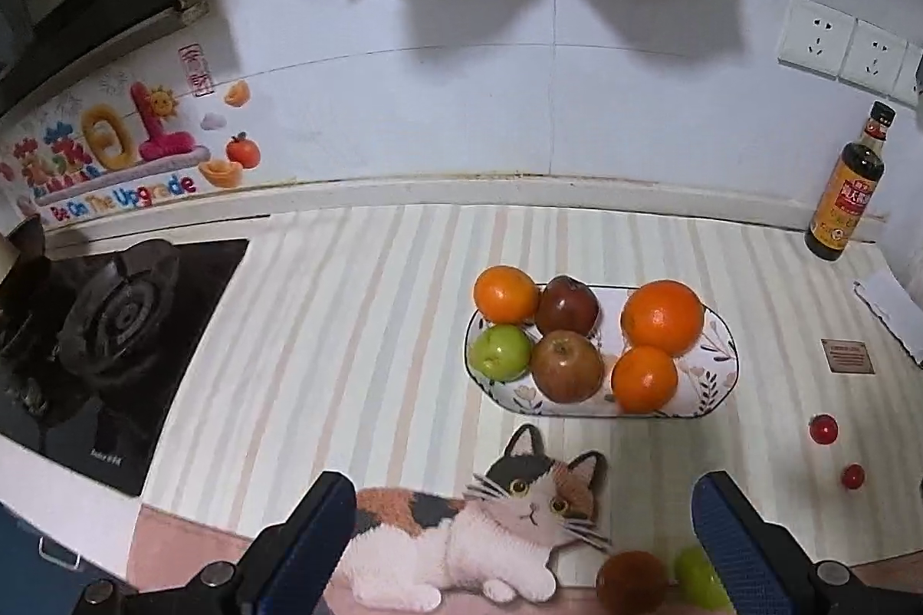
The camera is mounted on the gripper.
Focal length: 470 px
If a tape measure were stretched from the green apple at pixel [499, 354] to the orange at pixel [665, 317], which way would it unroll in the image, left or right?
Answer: right
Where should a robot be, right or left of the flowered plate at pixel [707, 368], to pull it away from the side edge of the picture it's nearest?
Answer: left
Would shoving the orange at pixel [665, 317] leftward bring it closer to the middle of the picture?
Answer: yes
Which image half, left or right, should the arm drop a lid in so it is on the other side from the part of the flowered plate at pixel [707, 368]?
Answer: left
